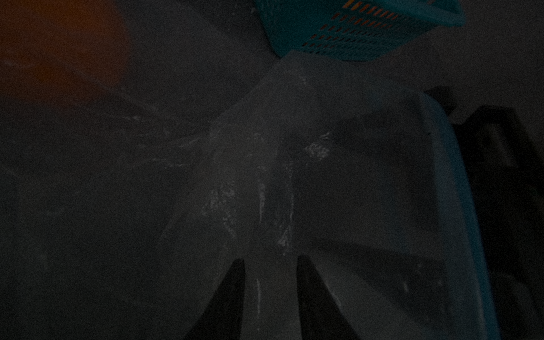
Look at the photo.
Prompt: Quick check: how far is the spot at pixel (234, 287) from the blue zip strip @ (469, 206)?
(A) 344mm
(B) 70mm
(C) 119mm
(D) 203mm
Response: C

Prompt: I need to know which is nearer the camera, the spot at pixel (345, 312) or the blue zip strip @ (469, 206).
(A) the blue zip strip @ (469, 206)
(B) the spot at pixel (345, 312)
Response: A

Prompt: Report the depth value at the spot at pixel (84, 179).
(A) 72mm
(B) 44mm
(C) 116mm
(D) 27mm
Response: C

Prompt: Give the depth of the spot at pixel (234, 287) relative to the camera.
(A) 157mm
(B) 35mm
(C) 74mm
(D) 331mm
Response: C

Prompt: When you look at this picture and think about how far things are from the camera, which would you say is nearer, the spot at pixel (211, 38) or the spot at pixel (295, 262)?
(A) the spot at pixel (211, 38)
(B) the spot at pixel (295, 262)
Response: B

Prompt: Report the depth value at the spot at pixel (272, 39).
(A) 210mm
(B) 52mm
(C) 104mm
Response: A

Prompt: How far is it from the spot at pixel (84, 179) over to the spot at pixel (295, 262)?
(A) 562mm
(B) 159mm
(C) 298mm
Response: B

